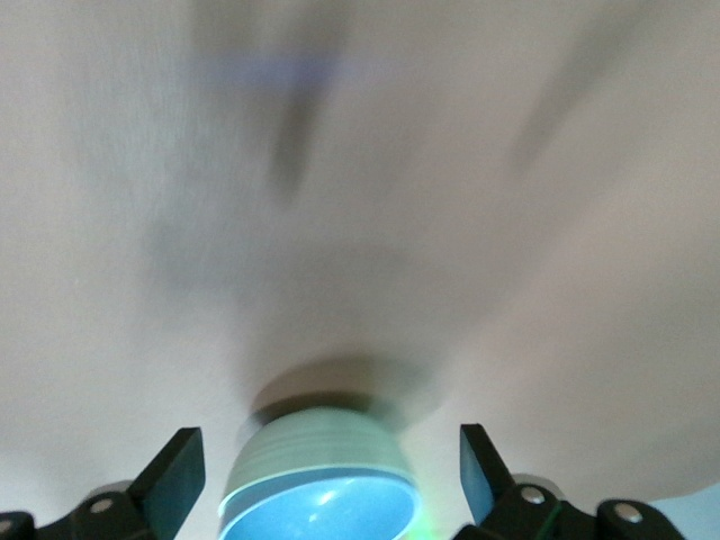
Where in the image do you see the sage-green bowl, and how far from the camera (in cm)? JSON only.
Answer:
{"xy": [306, 441], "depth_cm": 26.2}

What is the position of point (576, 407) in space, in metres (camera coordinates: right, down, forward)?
(0.179, 0.114, 0.361)

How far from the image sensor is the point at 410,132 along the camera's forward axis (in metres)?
0.17

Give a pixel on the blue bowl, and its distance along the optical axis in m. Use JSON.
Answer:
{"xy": [325, 512], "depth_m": 0.327}

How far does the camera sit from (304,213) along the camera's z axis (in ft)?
0.62

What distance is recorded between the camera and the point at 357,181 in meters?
0.18

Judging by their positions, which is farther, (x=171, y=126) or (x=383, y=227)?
(x=383, y=227)

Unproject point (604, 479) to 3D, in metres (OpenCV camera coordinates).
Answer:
(0.282, 0.243, 0.503)

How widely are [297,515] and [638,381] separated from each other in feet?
0.93

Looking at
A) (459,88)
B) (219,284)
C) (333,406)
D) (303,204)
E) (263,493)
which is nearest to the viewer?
(459,88)

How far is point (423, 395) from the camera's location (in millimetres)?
316

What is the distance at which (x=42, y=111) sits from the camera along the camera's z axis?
0.15m

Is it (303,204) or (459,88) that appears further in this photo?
(303,204)

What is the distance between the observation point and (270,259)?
0.676 ft

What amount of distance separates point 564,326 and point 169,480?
242 millimetres

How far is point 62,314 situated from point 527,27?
24.0cm

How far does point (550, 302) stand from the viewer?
0.844 feet

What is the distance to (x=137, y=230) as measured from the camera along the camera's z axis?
7.27 inches

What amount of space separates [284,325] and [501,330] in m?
0.13
